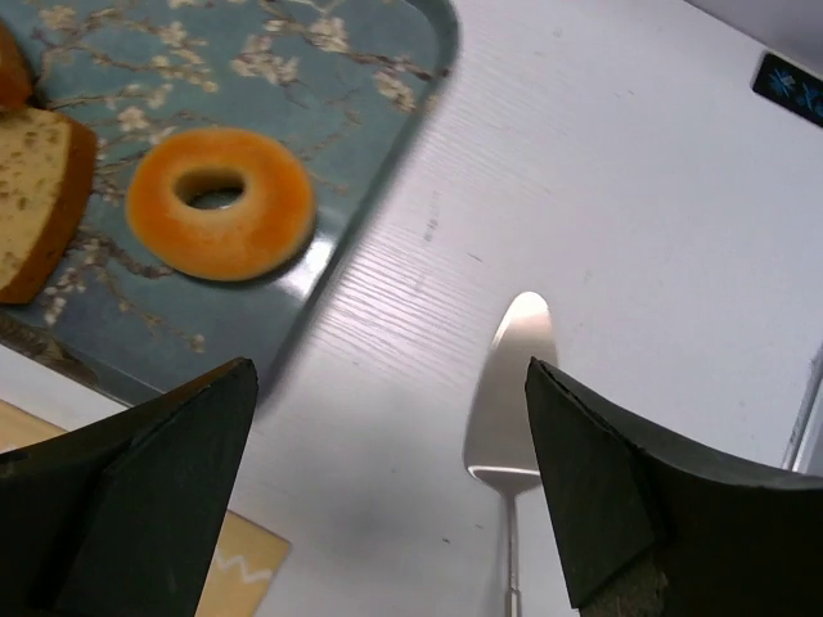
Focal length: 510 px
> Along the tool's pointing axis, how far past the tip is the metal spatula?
Only counting the approach direction, the metal spatula is forward of the fingertip plane by 49 millimetres.
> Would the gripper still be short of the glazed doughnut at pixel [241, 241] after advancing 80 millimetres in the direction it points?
yes
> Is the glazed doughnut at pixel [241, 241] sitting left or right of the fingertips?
For alignment with the glazed doughnut at pixel [241, 241], the direction of travel is left.
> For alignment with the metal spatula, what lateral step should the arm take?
The left/right displacement of the metal spatula relative to the tool tip is 59 millimetres to the right.
